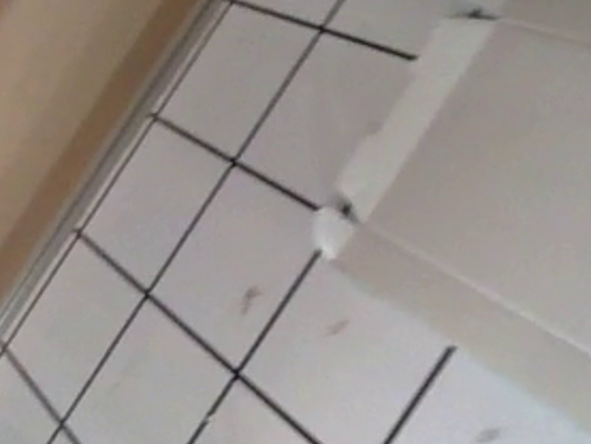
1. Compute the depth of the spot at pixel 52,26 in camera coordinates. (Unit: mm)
639 mm
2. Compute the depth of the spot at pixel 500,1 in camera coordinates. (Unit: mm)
464 mm
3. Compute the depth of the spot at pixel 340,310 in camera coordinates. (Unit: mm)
440 mm
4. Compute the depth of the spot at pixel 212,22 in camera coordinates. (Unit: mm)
610 mm
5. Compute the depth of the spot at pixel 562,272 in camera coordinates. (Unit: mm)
381 mm
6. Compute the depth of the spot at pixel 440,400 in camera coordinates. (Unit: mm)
387 mm
